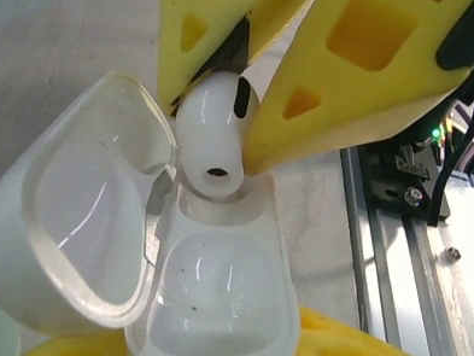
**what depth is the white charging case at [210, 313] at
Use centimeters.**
Maybe 6 cm.

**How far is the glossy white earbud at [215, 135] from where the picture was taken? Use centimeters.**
8 cm or so.

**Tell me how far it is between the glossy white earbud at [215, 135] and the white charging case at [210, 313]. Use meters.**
That's roughly 0.03 m.

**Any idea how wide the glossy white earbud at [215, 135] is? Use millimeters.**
Probably around 12 mm.

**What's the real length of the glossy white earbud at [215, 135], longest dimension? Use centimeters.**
It measures roughly 2 cm.

